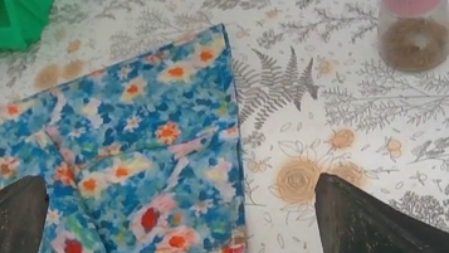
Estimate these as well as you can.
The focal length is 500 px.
**Question:** left or right of the jaws: the pink-lidded bottle
**Answer:** Right

**Question:** Which side of the fingers is the blue floral cloth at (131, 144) on, and how far over?
**Answer:** Left by 0.056 metres

**Question:** Looking down the gripper's axis, how far ahead of the tips is the pink-lidded bottle?
**Answer:** Roughly 0.242 metres

